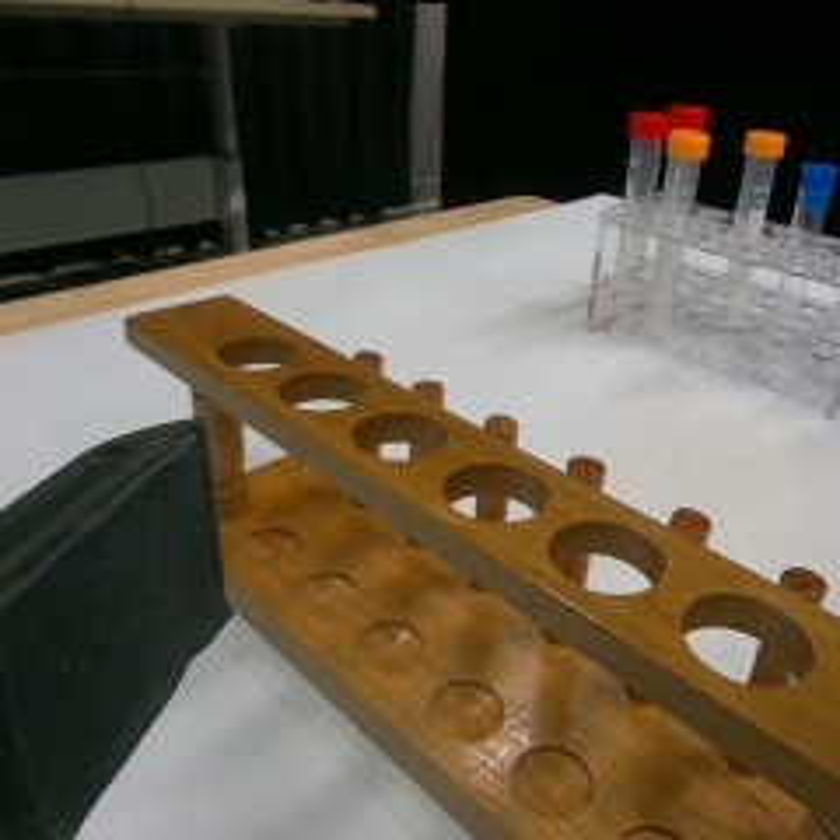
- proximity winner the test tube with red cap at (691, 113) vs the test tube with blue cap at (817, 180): the test tube with blue cap
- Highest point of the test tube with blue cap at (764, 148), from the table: 11.9 cm
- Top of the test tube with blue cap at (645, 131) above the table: 12.4 cm
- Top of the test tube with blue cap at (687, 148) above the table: 11.9 cm
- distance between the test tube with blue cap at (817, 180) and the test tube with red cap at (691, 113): 10.7 cm
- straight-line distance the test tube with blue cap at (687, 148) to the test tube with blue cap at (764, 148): 5.3 cm
